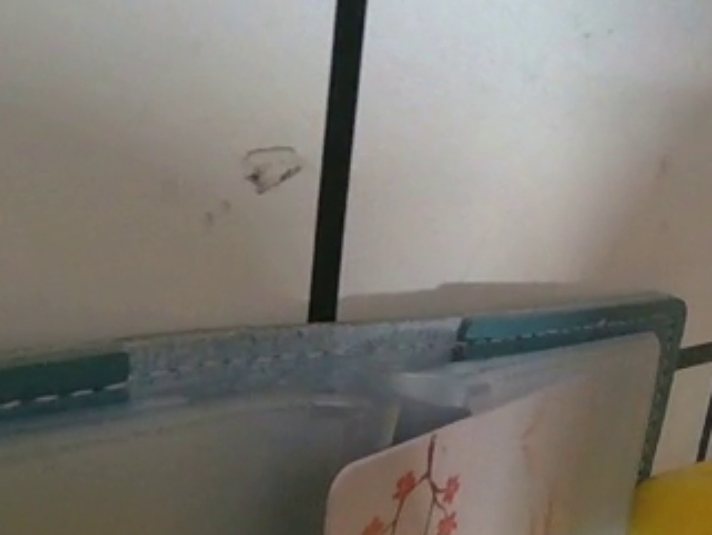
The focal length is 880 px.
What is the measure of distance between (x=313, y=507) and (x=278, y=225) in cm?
3.2

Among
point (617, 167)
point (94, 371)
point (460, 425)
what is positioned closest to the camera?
point (94, 371)

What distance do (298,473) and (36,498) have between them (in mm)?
29

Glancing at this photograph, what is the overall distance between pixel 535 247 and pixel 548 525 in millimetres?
39

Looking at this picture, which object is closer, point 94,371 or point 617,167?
point 94,371

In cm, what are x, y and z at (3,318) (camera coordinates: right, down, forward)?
(-2.8, 0.4, 7.0)

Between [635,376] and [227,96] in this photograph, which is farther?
[635,376]

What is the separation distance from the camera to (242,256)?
85 mm

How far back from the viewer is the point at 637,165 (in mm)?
128

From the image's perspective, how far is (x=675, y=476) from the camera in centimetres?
14.5

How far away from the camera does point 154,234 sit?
0.256ft

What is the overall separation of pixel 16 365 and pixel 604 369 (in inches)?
3.35

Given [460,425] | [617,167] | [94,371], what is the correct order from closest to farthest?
[94,371]
[460,425]
[617,167]

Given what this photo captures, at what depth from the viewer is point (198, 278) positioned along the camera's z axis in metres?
0.082

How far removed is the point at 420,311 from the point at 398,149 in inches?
0.77

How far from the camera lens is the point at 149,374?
0.262 feet

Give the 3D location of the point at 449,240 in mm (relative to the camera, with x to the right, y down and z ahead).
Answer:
(11, -3, 104)

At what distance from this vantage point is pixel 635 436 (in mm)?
140

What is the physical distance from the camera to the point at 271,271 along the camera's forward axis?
0.088 metres

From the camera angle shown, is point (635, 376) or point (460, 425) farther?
point (635, 376)

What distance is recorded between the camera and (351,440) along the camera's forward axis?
0.098 meters

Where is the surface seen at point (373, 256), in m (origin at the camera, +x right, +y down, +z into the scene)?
(0.002, -0.001, 0.096)

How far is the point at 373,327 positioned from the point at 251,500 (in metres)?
0.023
